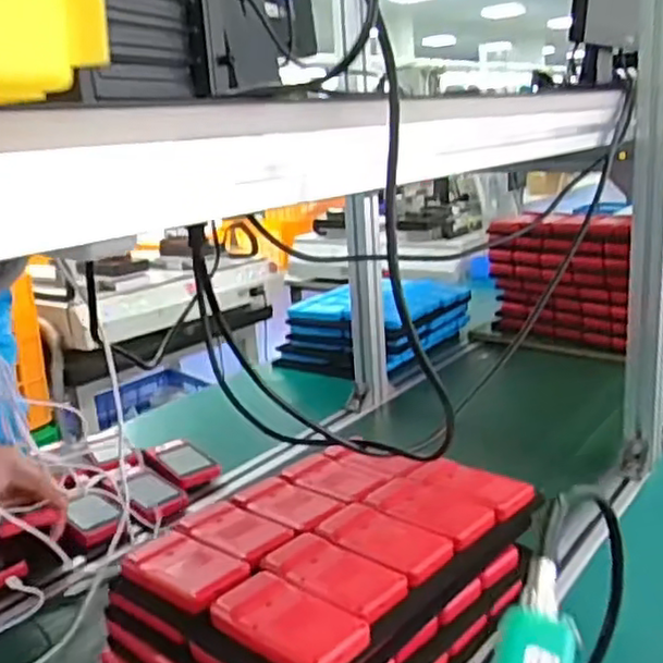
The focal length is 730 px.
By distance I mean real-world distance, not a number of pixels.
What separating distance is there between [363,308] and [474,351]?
457 mm

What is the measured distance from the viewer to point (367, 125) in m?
0.428

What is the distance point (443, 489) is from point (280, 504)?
0.167 meters

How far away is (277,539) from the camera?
67.9 cm

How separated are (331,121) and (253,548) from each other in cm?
40.7

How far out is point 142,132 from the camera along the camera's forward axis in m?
0.324

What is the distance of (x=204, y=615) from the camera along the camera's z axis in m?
0.597

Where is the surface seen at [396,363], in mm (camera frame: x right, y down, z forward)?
(125, 60, 1395)

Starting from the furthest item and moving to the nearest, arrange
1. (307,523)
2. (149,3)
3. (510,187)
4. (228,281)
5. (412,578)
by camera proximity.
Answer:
(510,187)
(228,281)
(307,523)
(412,578)
(149,3)

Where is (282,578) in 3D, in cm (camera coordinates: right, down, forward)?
(-4.1, 20.6, 61.7)

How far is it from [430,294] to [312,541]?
0.996 meters

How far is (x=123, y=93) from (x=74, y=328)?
169.2 centimetres

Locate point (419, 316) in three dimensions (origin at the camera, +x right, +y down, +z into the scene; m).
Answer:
(0.188, -0.033, 1.555)

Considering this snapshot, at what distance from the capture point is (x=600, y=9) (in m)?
1.126

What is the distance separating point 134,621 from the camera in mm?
660

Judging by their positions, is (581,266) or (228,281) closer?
(581,266)

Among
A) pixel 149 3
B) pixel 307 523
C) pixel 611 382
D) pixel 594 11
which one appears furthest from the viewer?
pixel 611 382

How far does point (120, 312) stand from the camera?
7.094 ft

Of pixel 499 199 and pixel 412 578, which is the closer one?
pixel 412 578

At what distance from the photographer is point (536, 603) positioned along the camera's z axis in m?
0.358

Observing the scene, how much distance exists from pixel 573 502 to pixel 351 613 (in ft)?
1.638

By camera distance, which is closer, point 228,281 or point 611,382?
point 611,382

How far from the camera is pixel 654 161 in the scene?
91.7cm
